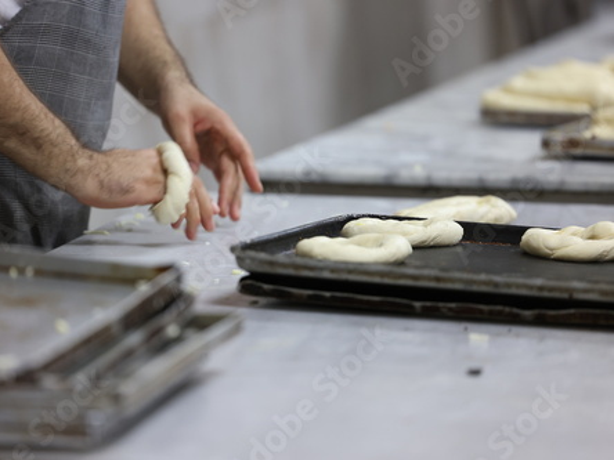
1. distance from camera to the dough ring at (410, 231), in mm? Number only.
1657
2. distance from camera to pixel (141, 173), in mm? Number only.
1802
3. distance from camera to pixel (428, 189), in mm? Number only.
2153
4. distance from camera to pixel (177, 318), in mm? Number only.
1391
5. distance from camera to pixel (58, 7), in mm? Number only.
1922
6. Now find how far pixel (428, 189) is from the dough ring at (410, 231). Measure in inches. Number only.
20
